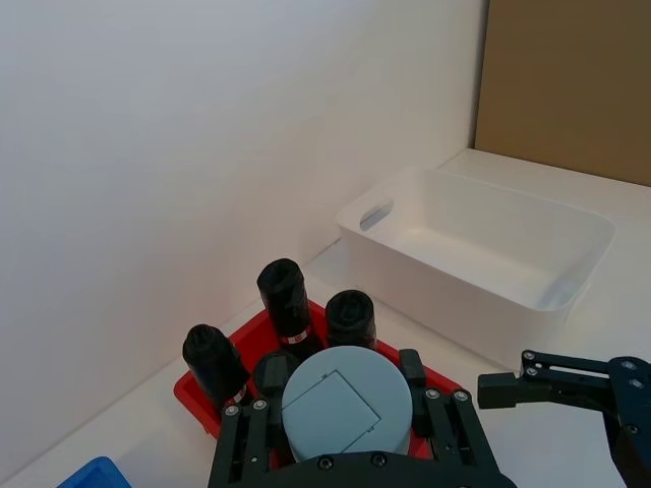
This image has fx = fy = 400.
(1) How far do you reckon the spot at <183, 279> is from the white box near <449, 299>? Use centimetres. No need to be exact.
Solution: 31
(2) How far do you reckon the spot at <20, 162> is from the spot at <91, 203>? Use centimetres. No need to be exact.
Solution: 7
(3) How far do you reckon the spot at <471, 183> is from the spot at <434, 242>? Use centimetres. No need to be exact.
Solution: 11
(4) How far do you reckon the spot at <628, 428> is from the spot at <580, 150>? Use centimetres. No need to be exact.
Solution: 71
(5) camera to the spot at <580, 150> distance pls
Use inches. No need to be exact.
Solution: 29
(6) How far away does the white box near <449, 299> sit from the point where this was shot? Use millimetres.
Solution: 442
